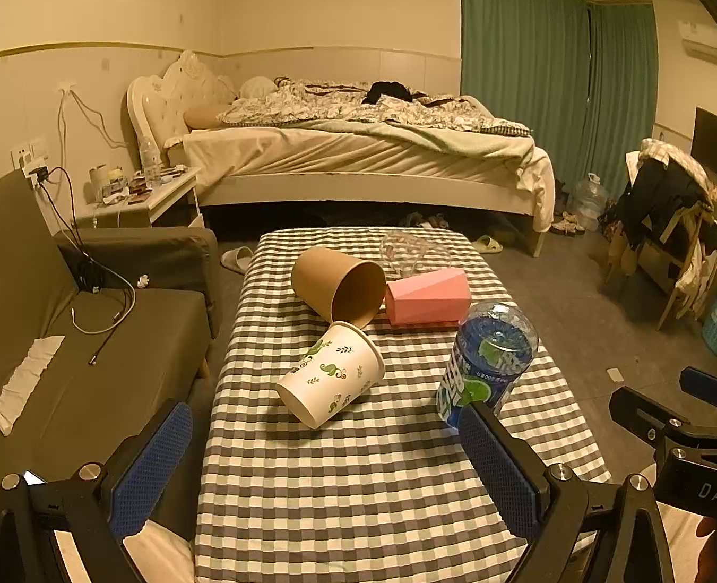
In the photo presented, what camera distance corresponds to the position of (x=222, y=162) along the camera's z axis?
1.33 metres

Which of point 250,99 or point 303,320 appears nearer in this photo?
point 303,320

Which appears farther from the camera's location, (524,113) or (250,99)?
(524,113)

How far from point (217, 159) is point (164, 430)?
4.986ft

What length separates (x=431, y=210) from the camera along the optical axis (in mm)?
1700

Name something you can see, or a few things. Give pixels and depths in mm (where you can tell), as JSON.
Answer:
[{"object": "clear plastic cup", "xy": [408, 251]}, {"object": "unmade bed", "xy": [363, 158], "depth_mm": 1372}, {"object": "table", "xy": [336, 503], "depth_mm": 218}, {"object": "white paper cup", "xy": [330, 381], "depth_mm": 257}, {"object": "brown paper cup", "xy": [339, 292]}, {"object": "pink box", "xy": [426, 299], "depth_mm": 367}]

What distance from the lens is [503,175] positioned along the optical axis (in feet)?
4.65

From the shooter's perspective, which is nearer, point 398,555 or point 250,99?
point 398,555

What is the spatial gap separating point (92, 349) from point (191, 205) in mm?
899

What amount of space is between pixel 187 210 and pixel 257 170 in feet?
1.19

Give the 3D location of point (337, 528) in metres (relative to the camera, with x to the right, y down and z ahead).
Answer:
(-0.012, 0.179, 0.200)

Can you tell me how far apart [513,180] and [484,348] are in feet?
4.90

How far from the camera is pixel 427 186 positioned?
143.7 cm

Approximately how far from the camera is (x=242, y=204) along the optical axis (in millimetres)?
1700

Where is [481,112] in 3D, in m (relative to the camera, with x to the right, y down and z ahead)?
(0.843, -1.186, 1.833)

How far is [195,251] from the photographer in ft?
2.44

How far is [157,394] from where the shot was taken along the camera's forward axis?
20.61 inches

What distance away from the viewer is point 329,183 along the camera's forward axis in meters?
1.41
